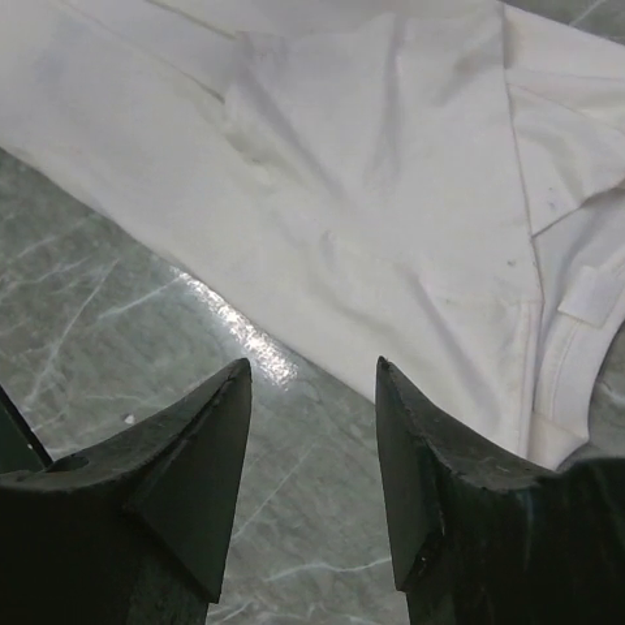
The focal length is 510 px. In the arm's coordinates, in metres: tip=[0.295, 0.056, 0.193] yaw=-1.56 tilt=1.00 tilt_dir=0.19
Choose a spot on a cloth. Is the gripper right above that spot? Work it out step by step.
Cloth: at (451, 188)
Going straight down, the gripper lands at: (401, 367)
Gap right in the picture ~ 0.034 m
Gap up in the picture ~ 0.111 m
Picture right, in the arm's axes = (cos(yaw), sin(yaw)) = (cos(-1.56), sin(-1.56)) = (0.011, -1.000)
Picture up, in the arm's axes = (-sin(yaw), cos(yaw)) = (1.000, 0.011)
Move = gap right * picture right + gap up * picture up = 0.034 * (0.011, -1.000) + 0.111 * (1.000, 0.011) = (0.111, -0.033) m
Target = tip + move = (0.295, 0.056) + (0.111, -0.033) = (0.406, 0.023) m
Length of the move = sqrt(0.111**2 + (-0.033)**2) = 0.116 m
Lined up (within 0.02 m)? 0.116 >= 0.02, so no
